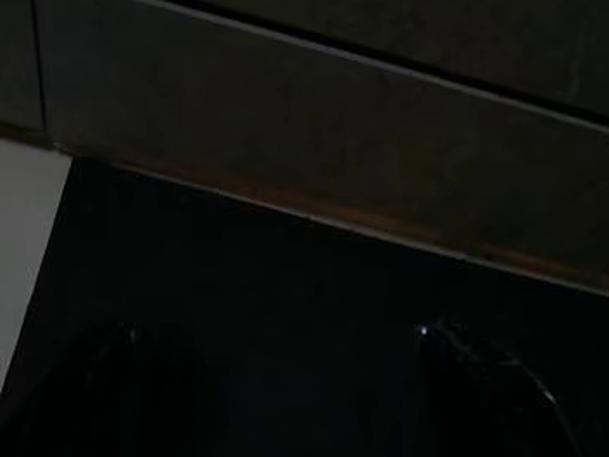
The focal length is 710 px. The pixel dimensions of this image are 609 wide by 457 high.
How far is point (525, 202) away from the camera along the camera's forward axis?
72.6 cm

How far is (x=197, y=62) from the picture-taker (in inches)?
23.12

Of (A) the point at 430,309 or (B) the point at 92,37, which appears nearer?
(B) the point at 92,37

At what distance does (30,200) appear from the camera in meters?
0.776

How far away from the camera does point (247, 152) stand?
72.6cm

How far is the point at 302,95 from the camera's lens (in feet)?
1.998

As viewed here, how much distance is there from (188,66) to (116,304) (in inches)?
10.27

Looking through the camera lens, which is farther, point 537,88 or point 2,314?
point 2,314

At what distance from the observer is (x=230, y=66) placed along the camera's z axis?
58.3cm

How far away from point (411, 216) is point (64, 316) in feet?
1.289

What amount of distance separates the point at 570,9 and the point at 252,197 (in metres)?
0.421

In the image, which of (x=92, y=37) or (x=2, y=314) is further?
(x=2, y=314)

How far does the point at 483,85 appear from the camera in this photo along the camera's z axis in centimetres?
56.2

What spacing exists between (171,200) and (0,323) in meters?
0.225

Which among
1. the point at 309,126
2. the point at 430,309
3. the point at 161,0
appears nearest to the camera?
the point at 161,0

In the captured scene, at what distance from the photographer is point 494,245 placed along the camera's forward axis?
0.835 metres

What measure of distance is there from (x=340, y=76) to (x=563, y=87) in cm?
16.5

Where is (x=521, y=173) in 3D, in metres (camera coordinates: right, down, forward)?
(0.196, -0.050, 0.669)

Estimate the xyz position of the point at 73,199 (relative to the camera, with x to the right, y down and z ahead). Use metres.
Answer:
(-0.247, -0.032, 0.729)

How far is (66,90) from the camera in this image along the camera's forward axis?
0.668m

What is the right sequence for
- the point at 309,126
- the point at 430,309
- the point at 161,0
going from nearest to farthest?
the point at 161,0 → the point at 309,126 → the point at 430,309

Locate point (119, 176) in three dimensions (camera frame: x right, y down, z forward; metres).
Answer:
(-0.205, -0.058, 0.763)

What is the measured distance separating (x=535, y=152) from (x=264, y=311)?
1.020 ft
